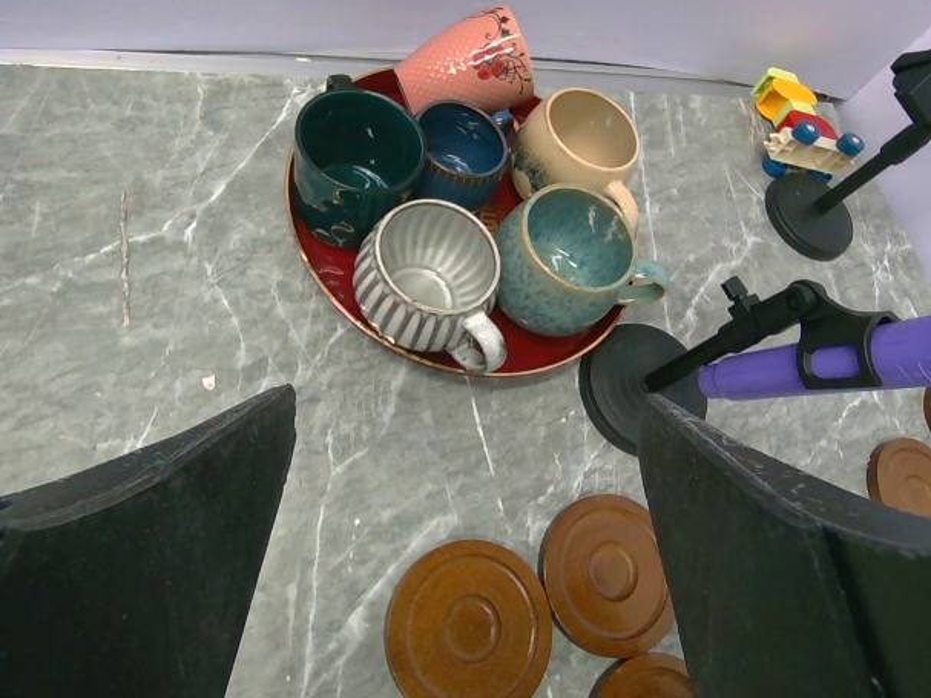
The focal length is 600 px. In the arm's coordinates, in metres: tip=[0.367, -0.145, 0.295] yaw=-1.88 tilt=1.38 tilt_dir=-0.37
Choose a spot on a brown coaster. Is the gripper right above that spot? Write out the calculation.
Brown coaster: pixel (468, 628)
Going straight down, the gripper lands at: (338, 552)
Error right in the picture ≈ 0.087 m
Error up in the picture ≈ -0.042 m
Picture right, in the arm's axes = (cos(yaw), sin(yaw)) = (cos(-1.88), sin(-1.88)) = (-0.304, -0.953)
Picture up, in the arm's axes = (-sin(yaw), cos(yaw)) = (0.953, -0.304)
Move = error right × picture right + error up × picture up = 0.087 × (-0.304, -0.953) + (-0.042) × (0.953, -0.304) = (-0.066, -0.070) m
New position = tip + move = (0.367, -0.145) + (-0.066, -0.070) = (0.301, -0.215) m
Distance to move = √((-0.066)² + (-0.070)²) = 0.096 m
Lined up (within 0.02 m)? 0.096 ≥ 0.02, so no
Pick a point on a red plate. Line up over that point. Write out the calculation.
Red plate: pixel (532, 353)
Going straight down, the gripper lands at: (338, 552)
Error right in the picture ≈ 0.128 m
Error up in the picture ≈ 0.153 m
Picture right, in the arm's axes = (cos(yaw), sin(yaw)) = (cos(-1.88), sin(-1.88)) = (-0.304, -0.953)
Picture up, in the arm's axes = (-sin(yaw), cos(yaw)) = (0.953, -0.304)
Move = error right × picture right + error up × picture up = 0.128 × (-0.304, -0.953) + 0.153 × (0.953, -0.304) = (0.107, -0.168) m
New position = tip + move = (0.367, -0.145) + (0.107, -0.168) = (0.474, -0.313) m
Distance to move = √(0.107² + (-0.168)²) = 0.199 m
Already lined up (within 0.02 m)? 0.199 ≥ 0.02, so no
